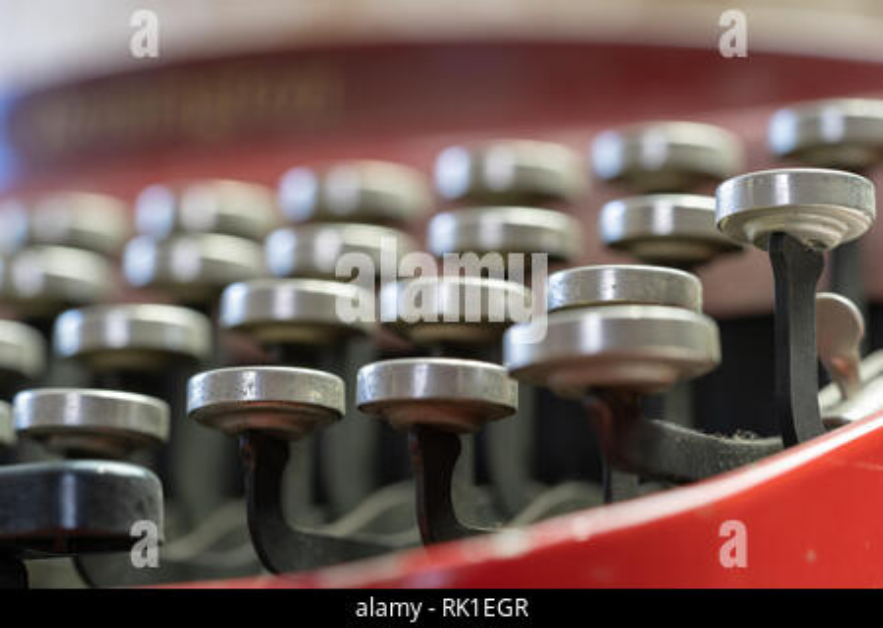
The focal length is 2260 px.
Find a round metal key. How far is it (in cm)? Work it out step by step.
Location: (613, 348)
Edges: (505, 354), (719, 344)
Size in pixels = √((719 - 505)² + (354 - 344)²) = 214 px
Actual size ≈ 1.9 cm
Depth = focal length × actual size / size in pixels = 2260 × 1.9 / 214 = 20.1 cm
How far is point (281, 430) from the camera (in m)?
0.240
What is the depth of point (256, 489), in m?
0.243
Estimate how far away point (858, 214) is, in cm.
22.6
